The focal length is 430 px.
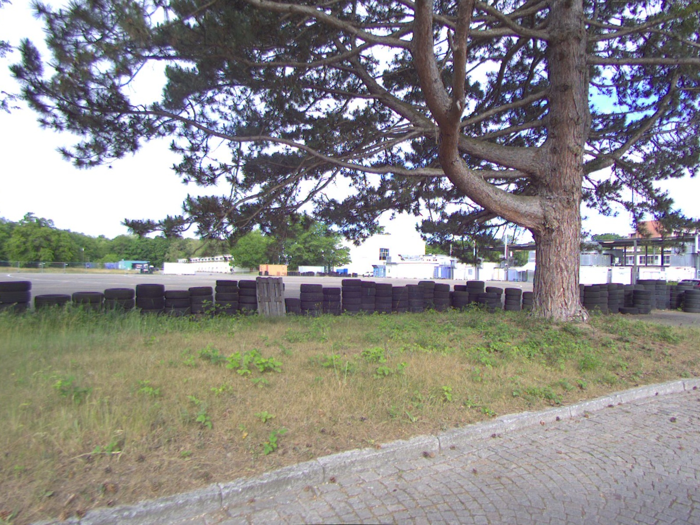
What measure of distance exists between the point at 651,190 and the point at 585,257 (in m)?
61.8

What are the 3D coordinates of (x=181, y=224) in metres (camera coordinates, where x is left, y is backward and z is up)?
(3.49, -8.92, 0.75)

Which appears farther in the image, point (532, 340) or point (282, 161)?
point (282, 161)

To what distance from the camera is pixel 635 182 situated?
1340 cm

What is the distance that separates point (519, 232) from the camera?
12.9m

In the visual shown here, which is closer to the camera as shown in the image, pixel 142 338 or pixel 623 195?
pixel 142 338

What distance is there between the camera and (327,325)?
8.62m

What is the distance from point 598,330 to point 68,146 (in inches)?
398

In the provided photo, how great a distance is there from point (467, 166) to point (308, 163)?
10.5ft

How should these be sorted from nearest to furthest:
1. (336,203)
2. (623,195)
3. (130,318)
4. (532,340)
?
(532,340) → (130,318) → (336,203) → (623,195)

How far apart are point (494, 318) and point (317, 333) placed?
15.5 feet

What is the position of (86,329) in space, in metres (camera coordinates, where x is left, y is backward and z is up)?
(4.64, -7.58, -1.14)

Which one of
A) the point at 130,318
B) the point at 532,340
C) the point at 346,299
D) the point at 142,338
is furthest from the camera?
the point at 346,299

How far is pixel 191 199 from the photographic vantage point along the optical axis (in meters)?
8.64

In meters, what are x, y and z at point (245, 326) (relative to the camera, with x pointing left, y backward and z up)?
(1.93, -7.89, -1.13)

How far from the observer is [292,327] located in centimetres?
763

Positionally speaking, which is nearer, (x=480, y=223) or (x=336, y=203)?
(x=336, y=203)

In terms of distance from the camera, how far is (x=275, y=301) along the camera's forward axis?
11.9 m

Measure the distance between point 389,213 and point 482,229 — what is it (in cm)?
414

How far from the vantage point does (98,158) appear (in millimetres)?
7126

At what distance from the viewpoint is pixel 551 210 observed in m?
9.28

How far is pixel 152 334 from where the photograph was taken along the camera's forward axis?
6795mm

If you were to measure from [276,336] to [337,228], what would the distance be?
23.3 feet
